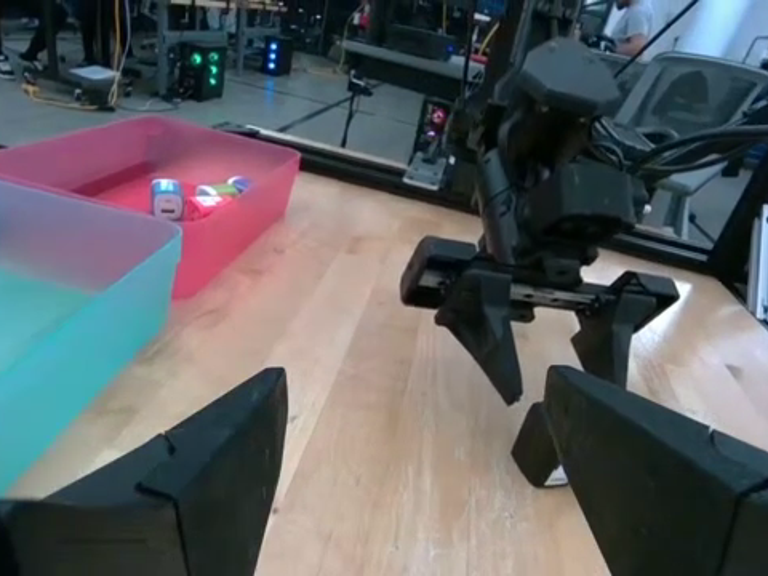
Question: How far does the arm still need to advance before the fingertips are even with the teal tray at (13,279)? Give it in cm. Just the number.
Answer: 26.4

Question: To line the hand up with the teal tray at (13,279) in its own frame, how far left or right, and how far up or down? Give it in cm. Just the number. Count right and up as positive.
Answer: -27.3, -6.4

